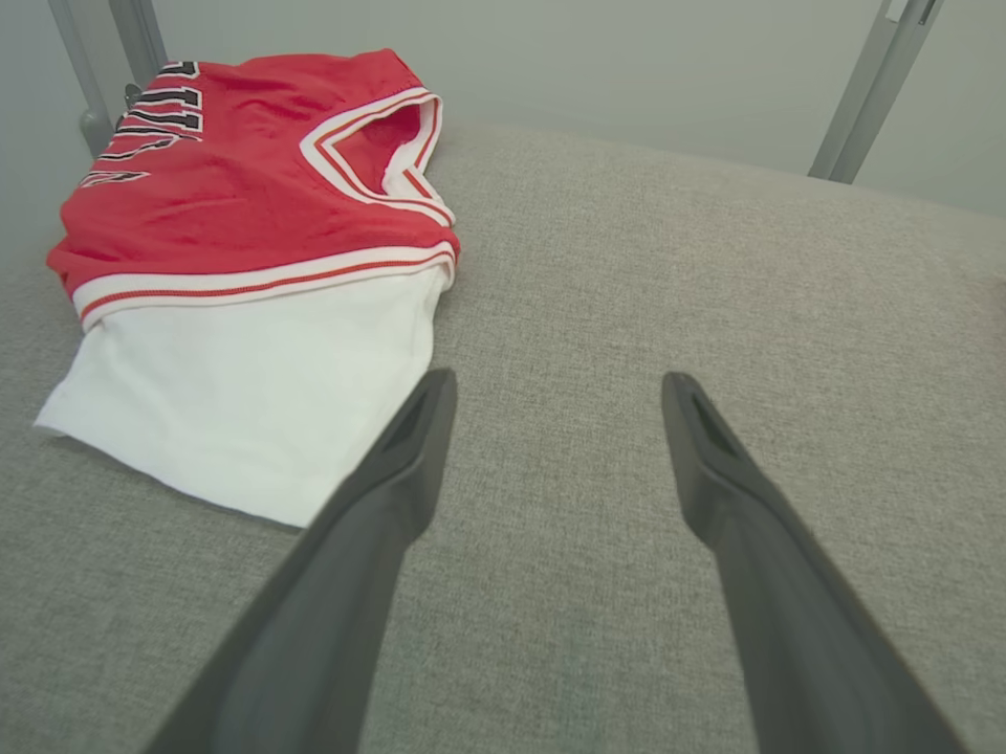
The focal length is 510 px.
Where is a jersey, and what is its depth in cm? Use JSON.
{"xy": [252, 197], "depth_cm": 23.2}
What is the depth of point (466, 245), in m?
0.27
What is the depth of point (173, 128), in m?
0.29
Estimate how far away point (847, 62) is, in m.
0.63
